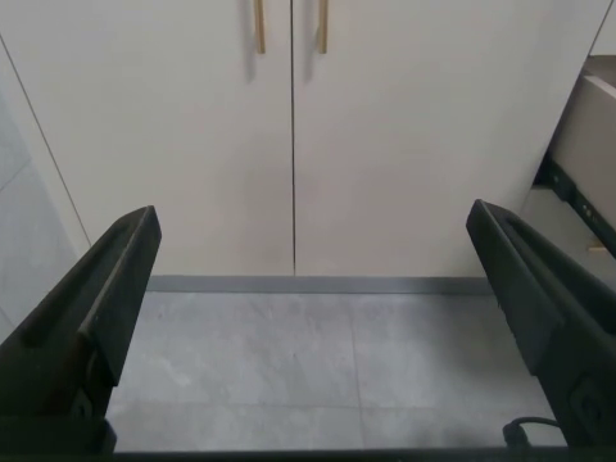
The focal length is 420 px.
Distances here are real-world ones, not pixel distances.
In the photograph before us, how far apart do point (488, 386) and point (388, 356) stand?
0.653 ft

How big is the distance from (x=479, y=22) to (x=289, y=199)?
0.392m

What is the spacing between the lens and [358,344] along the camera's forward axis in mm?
886

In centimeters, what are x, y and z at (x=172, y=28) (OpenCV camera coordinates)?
(-18.4, -27.4, 55.4)

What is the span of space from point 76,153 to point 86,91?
116 millimetres

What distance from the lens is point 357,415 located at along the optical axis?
2.534ft

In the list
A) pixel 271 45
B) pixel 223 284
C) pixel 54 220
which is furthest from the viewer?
pixel 223 284

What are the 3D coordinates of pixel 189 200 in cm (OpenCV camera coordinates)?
(-21.6, -5.4, 74.3)

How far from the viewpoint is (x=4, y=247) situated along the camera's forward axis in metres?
0.595

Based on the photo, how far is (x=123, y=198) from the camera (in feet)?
2.394

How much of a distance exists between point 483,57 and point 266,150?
34.7 cm

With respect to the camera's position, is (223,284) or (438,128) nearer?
(438,128)

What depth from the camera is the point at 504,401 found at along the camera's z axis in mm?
807

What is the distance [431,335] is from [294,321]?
300 millimetres

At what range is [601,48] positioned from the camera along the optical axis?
0.600m

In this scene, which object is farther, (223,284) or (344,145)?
(223,284)

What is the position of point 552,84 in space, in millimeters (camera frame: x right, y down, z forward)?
(360, -217, 628)

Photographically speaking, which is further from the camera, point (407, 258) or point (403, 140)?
point (407, 258)

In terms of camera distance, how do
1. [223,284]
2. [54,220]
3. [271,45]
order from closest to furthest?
[271,45], [54,220], [223,284]

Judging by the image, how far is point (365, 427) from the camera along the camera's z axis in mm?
755

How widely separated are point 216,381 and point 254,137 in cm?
48.1

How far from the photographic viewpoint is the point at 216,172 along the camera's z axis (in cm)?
70.7

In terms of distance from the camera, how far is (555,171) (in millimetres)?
693
